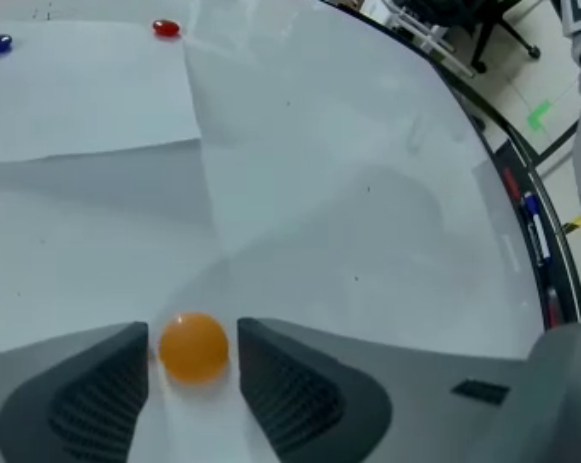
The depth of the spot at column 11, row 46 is 11 centimetres.
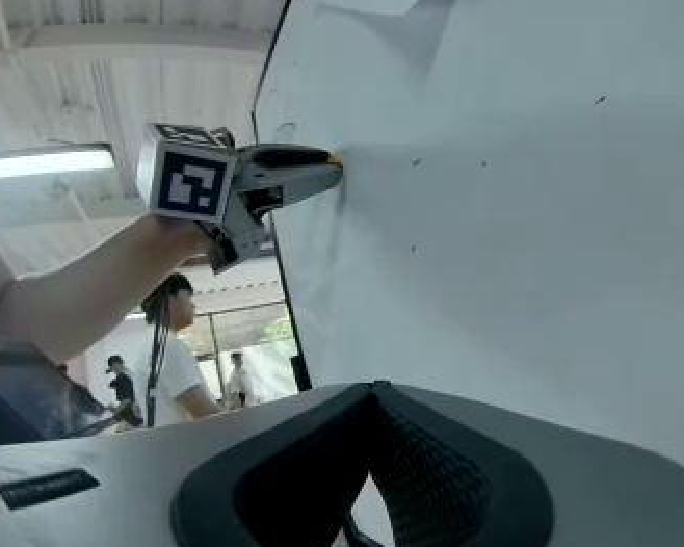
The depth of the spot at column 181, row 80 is 176 centimetres.
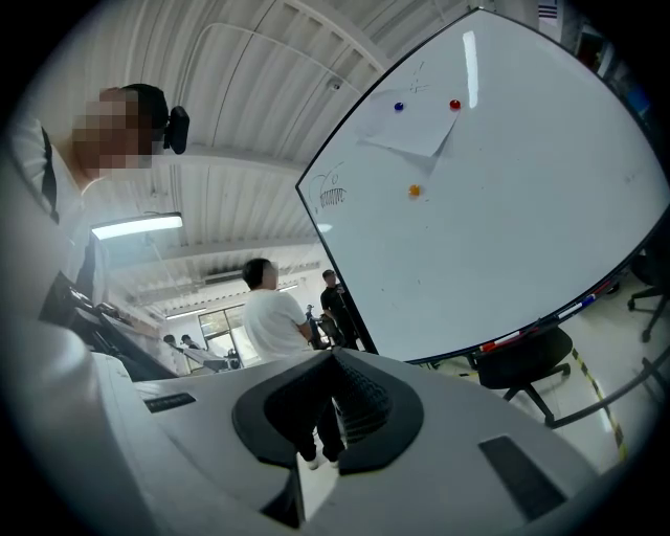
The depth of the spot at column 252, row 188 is 197 centimetres.
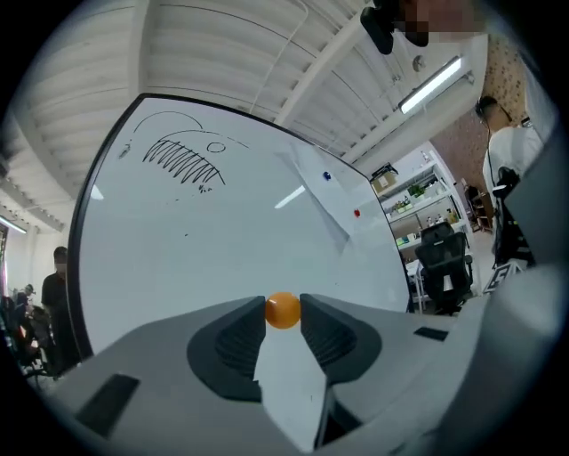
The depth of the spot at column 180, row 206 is 15 centimetres.
